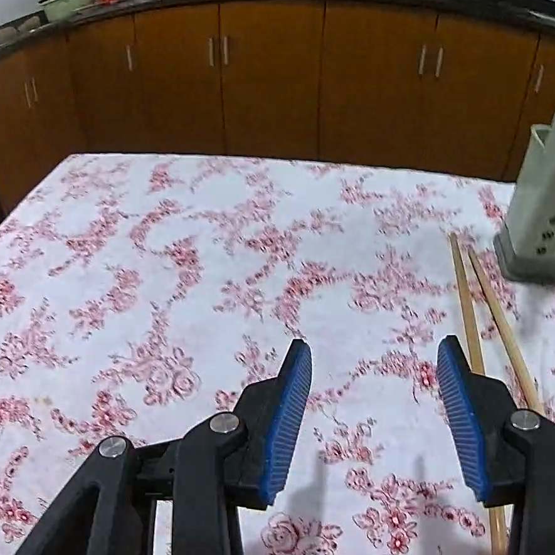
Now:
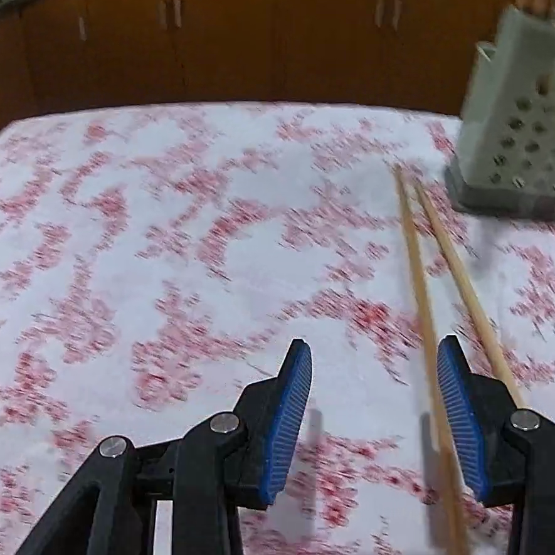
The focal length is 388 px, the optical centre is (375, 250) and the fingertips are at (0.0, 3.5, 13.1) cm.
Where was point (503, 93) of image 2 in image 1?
out of view
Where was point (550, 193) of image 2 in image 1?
out of view
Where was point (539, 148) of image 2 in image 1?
out of view
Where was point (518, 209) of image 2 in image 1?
out of view
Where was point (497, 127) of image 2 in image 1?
[547, 207]
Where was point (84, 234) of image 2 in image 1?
[157, 282]
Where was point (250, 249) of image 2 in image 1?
[322, 309]
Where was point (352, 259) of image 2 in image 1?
[414, 323]
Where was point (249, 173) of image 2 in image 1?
[316, 235]
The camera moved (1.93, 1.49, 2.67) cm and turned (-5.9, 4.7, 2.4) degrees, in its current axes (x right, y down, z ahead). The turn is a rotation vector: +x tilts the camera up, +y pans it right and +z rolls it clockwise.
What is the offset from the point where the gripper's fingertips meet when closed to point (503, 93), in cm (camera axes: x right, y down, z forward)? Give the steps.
Match in image 1: out of view, so can't triangulate
Depth by eye: about 19.5 cm
Right of the camera: about 7.2 cm
Down from the camera: about -8.8 cm
From the fingertips = (right, down, depth) - fingertips = (7.2, -8.8, 19.5) - (0.0, 3.5, 13.1) = (7.2, -12.3, 6.4) cm
Is that point where the fingertips would close? no
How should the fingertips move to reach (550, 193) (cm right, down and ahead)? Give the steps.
Match in image 1: out of view, so can't triangulate
Depth by eye: about 25.1 cm
Right of the camera: about 12.4 cm
Down from the camera: about -4.0 cm
From the fingertips = (right, down, depth) - fingertips = (12.4, -4.0, 25.1) - (0.0, 3.5, 13.1) = (12.4, -7.5, 12.0) cm
Is that point where the fingertips would close? no
